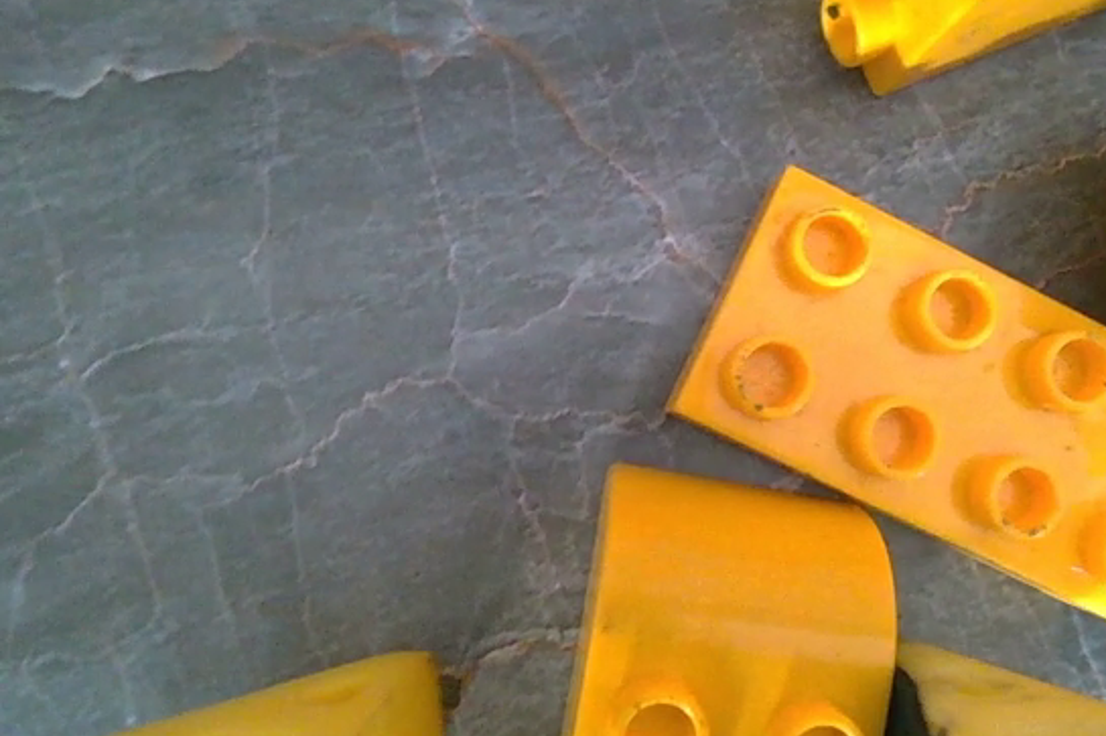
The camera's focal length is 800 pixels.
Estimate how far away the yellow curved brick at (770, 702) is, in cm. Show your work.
Physical size: about 3.1 cm
Edge pixels: (577, 670), (883, 722)
Size in pixels = sqrt((883 - 577)^2 + (722 - 670)^2) = 310 px
Depth = focal length * physical size / size in pixels = 800 * 3.1 / 310 = 8.0 cm
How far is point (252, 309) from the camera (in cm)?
9.5
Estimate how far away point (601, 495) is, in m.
0.098
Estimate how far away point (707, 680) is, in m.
0.078
